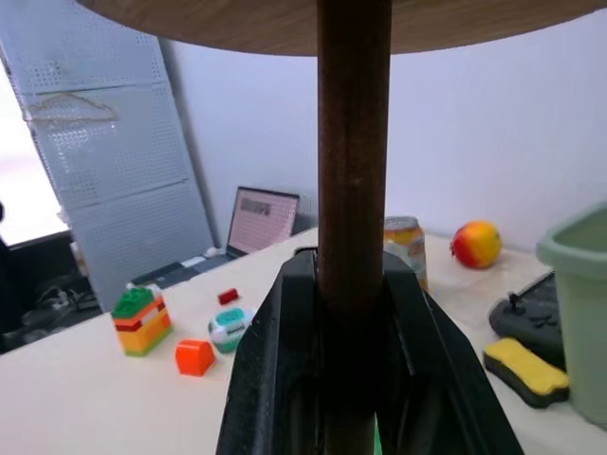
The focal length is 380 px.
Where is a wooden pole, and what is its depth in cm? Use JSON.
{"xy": [353, 26], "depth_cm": 6.4}
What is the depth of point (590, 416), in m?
0.298
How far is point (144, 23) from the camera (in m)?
0.095
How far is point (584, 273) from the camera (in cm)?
24.5
